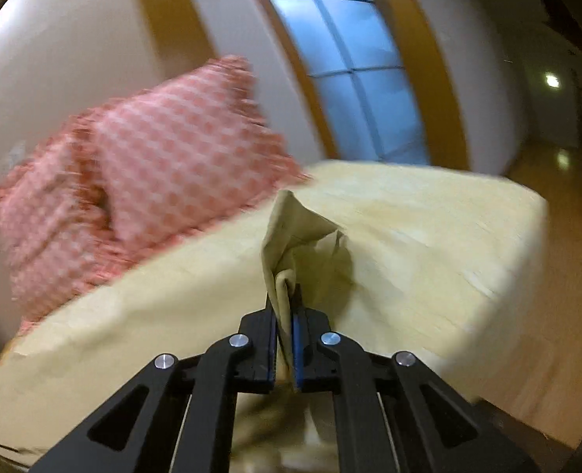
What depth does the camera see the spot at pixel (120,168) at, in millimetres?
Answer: about 407 millimetres
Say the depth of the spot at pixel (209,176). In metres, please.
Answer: about 0.428 metres
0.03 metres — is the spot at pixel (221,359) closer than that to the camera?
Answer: no
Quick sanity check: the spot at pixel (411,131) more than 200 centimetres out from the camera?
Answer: no
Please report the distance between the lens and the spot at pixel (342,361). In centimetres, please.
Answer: about 6.7 centimetres
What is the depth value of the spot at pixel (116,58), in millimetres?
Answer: about 397 millimetres
